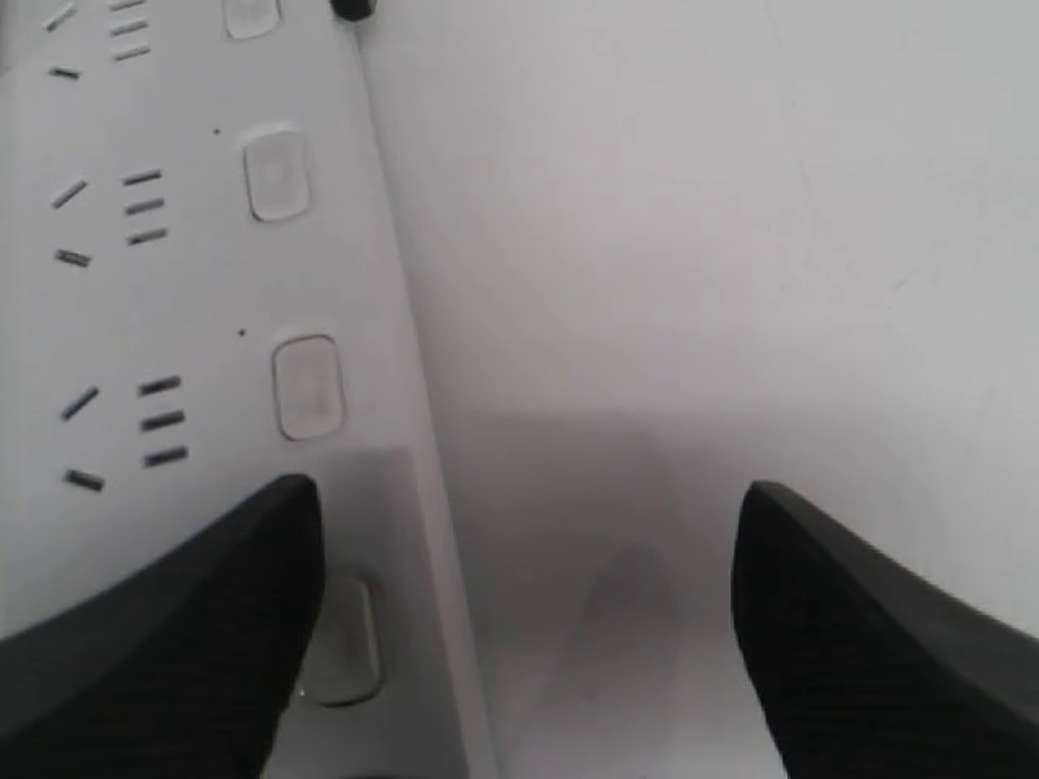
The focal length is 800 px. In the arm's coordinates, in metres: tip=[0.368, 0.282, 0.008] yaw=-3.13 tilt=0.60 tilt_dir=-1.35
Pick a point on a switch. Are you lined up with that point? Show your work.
Switch: at (343, 641)
Going straight down, the gripper lands at: (541, 574)
Offset right in the image ~ -0.027 m
Offset up in the image ~ -0.009 m
Image right, in the arm's axes = (cos(yaw), sin(yaw)) = (cos(-3.13), sin(-3.13)) = (-1.000, -0.012)
Image up, in the arm's axes = (-sin(yaw), cos(yaw)) = (0.012, -1.000)
Move = offset right * image right + offset up * image up = -0.027 * (-1.000, -0.012) + (-0.009) * (0.012, -1.000) = (0.027, 0.009) m
New position = tip + move = (0.368, 0.282) + (0.027, 0.009) = (0.395, 0.291) m
Distance to move = sqrt(0.027**2 + 0.009**2) = 0.028 m
Lined up (within 0.02 m)? 0.028 >= 0.02, so no
